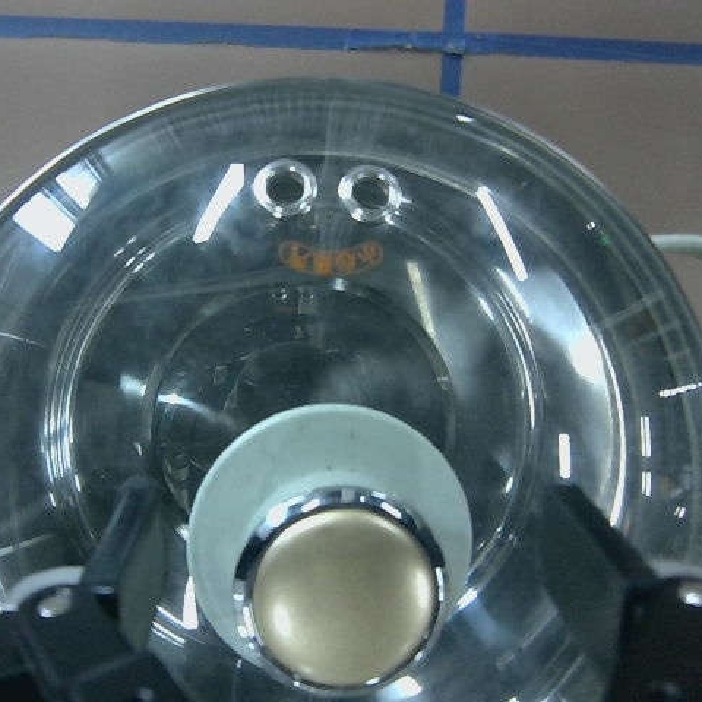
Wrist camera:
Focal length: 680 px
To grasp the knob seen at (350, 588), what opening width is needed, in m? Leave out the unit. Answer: 0.037
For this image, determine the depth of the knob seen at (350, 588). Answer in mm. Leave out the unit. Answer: 136
